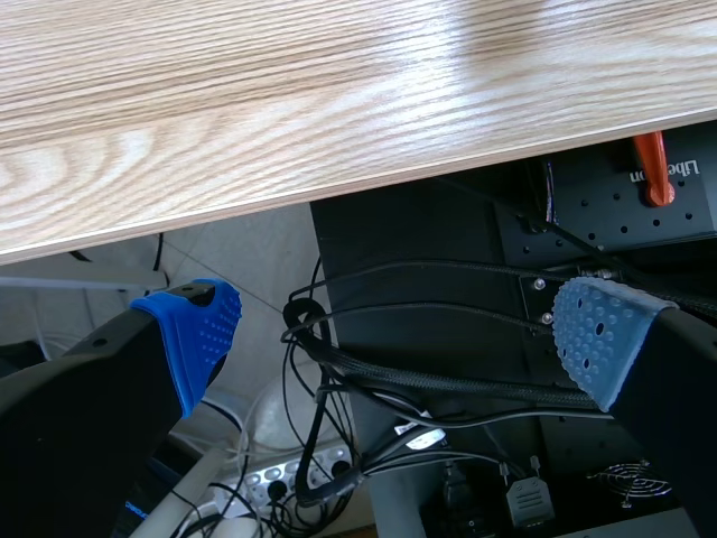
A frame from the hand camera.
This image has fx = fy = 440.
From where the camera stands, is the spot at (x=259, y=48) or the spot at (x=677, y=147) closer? spot at (x=259, y=48)
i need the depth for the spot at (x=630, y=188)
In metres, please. 0.385
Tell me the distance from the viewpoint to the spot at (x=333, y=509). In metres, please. 0.869
